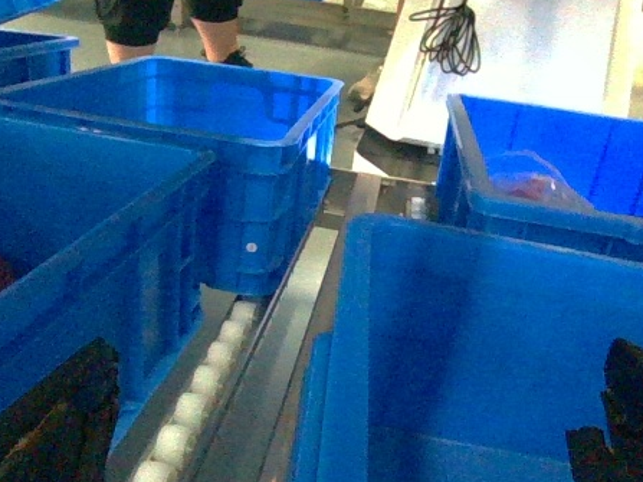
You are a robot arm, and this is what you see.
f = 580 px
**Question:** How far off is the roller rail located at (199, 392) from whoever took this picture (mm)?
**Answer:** 476 millimetres or so.

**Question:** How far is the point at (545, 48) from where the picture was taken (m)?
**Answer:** I'd estimate 1.142 metres.

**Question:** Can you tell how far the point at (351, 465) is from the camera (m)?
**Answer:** About 0.184 metres from the camera.

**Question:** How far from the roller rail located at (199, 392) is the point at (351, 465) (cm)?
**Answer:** Estimated: 31.6 centimetres.

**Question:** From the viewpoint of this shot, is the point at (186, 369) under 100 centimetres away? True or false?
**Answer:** True.

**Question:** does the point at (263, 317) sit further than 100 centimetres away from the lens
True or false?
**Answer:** False.

